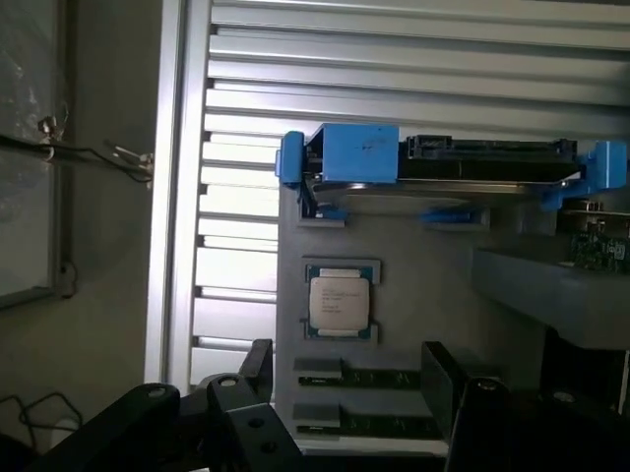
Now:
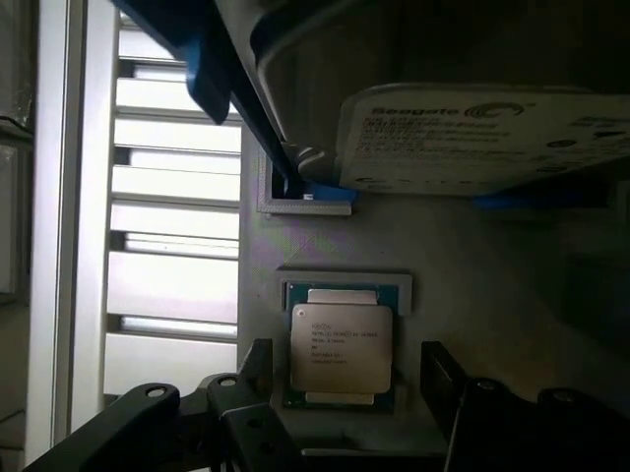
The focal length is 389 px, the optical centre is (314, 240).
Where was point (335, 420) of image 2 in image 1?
[335, 348]
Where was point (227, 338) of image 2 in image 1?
[270, 301]
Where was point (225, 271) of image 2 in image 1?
[269, 259]
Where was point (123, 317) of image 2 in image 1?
[204, 287]
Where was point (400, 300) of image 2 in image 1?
[373, 275]
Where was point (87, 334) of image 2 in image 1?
[182, 299]
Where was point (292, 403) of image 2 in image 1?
[310, 336]
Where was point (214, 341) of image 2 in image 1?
[261, 303]
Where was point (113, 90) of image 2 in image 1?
[200, 149]
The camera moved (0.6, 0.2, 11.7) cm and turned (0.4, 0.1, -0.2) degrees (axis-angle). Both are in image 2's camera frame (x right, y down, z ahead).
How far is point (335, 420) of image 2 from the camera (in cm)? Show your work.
Same point in image 1: (335, 348)
Lens distortion: small
With the camera's turn undone = (335, 348) rotated by (-0.4, -0.1, 0.2) degrees = (334, 351)
Parallax in y = 351 - 420 = -69 px
Pixels from centre = 351 - 240 = 111 px
Depth = (focal length * move down - pixels from centre * move ahead) / parallax = (389 * 0.2 - 111 * 11.7) / (-69) = (77.8 - 1298.7) / (-69) = -1220.9 / (-69) = 17.7 cm
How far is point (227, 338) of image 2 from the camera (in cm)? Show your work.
Same point in image 1: (270, 301)
Lens distortion: small
With the camera's turn undone = (270, 301) rotated by (-0.4, -0.1, 0.2) degrees = (269, 304)
Parallax in x = 269 - 227 = 42 px
Pixels from centre = 269 - 314 = -45 px
Depth = (focal length * move right - pixels from centre * move ahead) / parallax = (389 * 0.6 - (-45) * 11.7) / 42 = (233.4 - (-526.5)) / 42 = 759.9 / 42 = 18.1 cm
